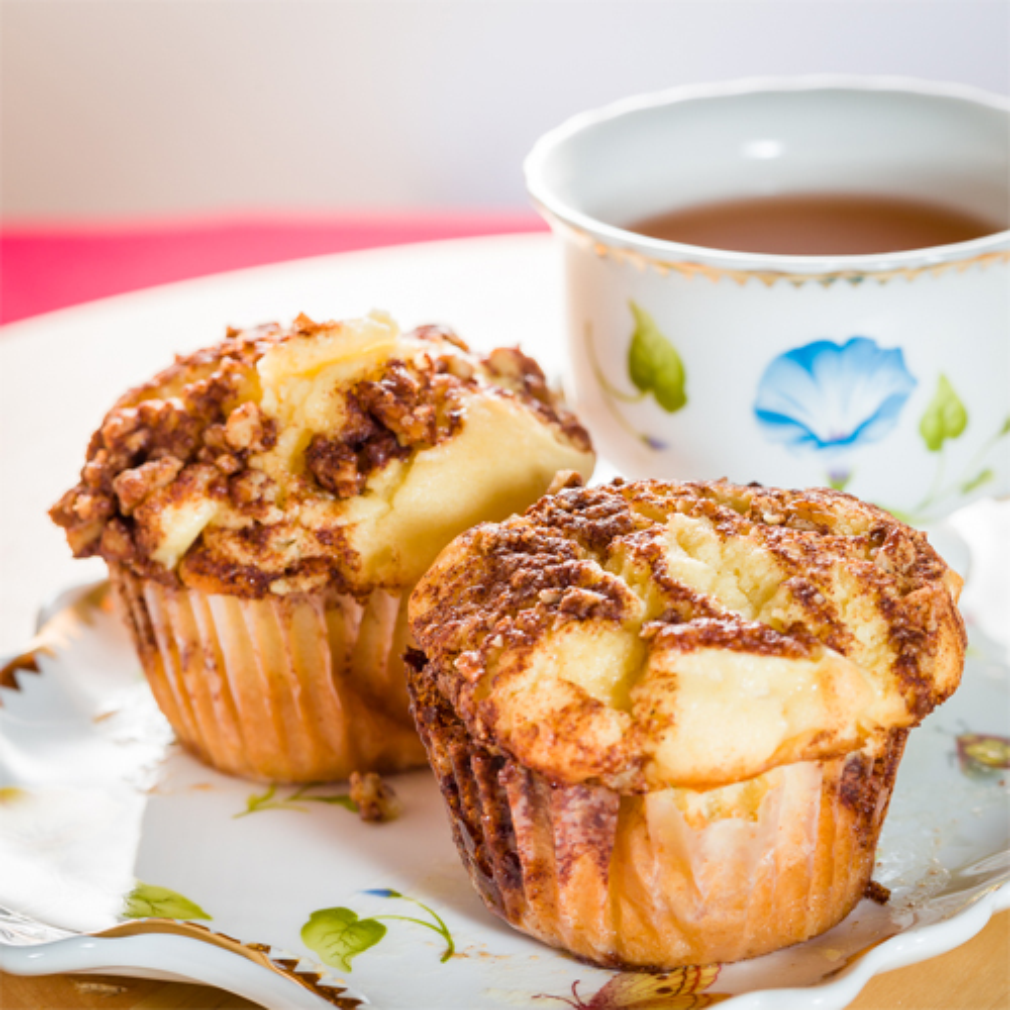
The estimated width of the muffin at <679, 712> is 2.9 inches.
